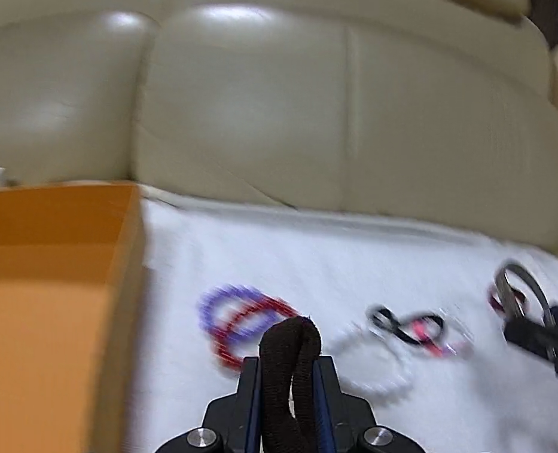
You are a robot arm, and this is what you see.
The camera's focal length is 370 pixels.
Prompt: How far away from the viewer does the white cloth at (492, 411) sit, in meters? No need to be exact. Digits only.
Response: 0.21

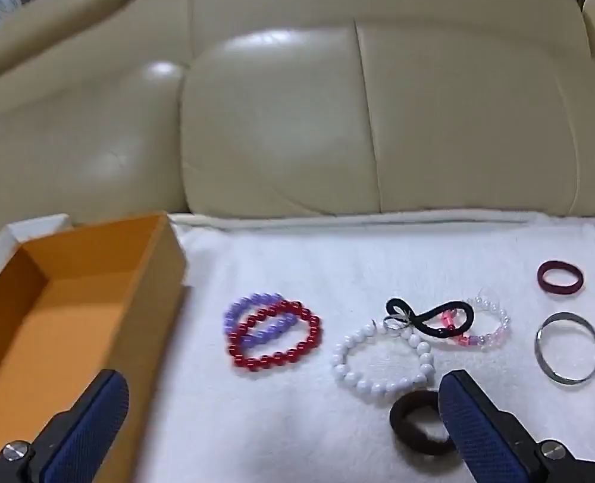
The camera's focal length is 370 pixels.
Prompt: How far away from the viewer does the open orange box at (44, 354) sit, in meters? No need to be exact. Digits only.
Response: 0.26

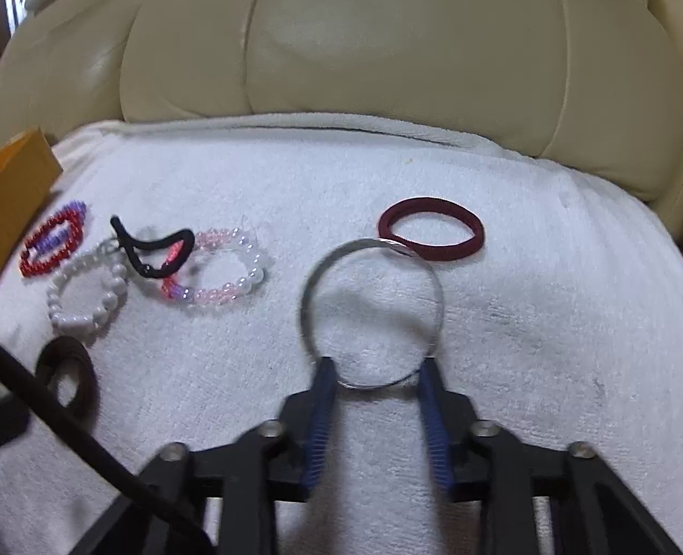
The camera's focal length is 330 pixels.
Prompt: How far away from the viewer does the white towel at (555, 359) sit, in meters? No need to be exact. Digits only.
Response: 0.12

